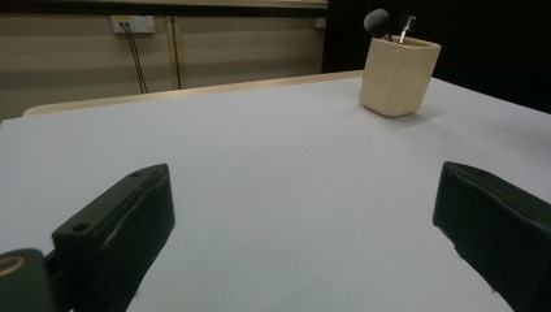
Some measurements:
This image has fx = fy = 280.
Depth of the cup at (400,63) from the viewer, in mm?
Approx. 395 mm.
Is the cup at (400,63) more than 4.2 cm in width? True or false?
True.
